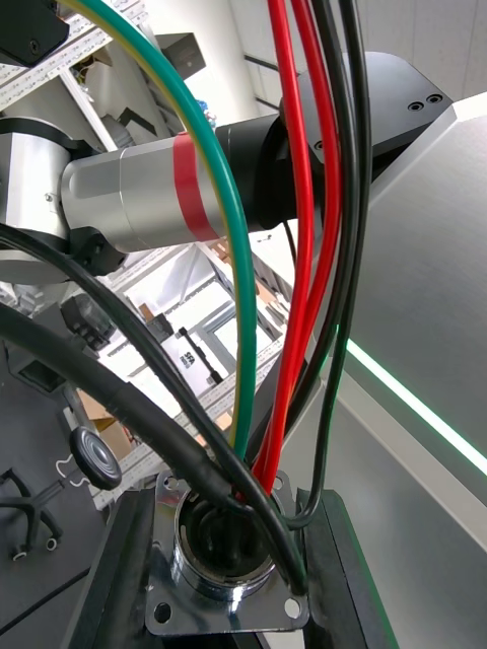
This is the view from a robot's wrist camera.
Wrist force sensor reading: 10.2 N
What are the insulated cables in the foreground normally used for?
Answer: They are normally used for carrying electrical power or signals.
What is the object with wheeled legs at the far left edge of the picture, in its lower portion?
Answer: It is the wheeled base of a chair.
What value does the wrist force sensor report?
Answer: The wrist force sensor reports a value of 10.2 N.
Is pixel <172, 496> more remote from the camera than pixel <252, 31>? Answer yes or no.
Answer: no
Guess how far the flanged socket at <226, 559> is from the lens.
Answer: That's 8.9 centimetres.
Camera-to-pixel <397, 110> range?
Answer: Roughly 25.0 centimetres.
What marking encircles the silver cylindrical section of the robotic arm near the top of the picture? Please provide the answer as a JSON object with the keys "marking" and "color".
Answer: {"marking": "band", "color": "red"}
